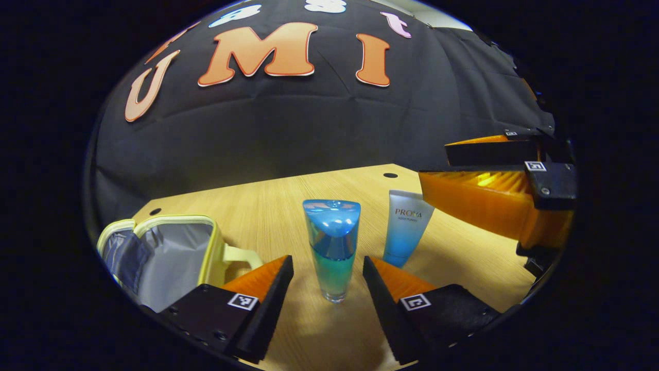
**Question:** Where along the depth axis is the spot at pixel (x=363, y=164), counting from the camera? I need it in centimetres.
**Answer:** 68 cm

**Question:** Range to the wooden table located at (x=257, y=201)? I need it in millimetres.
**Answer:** 428 mm

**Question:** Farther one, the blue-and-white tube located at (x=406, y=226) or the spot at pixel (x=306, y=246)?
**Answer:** the spot at pixel (x=306, y=246)

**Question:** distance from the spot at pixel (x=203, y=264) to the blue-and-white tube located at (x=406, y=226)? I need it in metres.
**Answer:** 0.23 m

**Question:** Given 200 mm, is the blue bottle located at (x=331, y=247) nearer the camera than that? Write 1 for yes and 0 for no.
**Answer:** 1

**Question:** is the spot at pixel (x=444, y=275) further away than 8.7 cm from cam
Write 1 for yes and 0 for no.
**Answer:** 1

